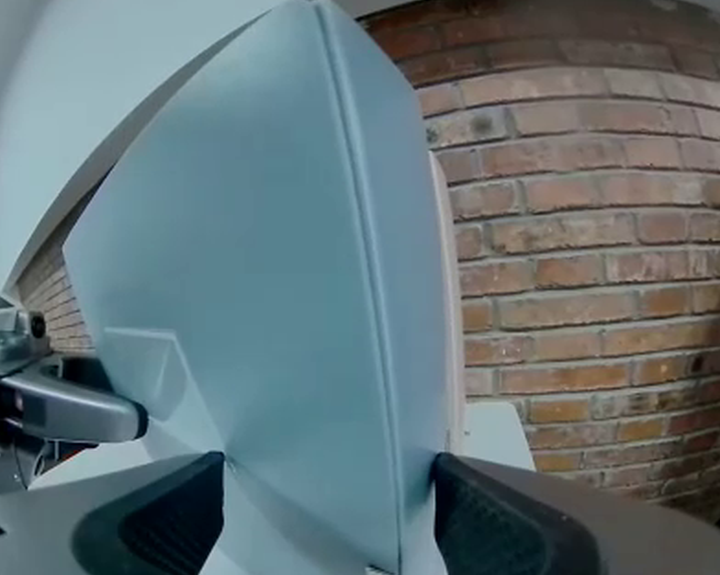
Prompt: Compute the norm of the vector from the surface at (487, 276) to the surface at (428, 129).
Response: 24.9 centimeters

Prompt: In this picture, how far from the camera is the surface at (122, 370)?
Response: 10.6 centimeters

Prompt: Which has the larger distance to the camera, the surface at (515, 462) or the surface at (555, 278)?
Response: the surface at (555, 278)

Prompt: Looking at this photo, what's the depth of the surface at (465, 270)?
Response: 43.6 centimeters

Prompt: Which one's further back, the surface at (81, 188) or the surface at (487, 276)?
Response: the surface at (81, 188)

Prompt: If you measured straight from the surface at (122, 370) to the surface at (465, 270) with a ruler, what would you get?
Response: 44.2 centimeters

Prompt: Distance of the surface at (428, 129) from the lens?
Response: 42.2 centimeters

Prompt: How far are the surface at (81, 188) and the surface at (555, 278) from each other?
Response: 122.4 centimeters

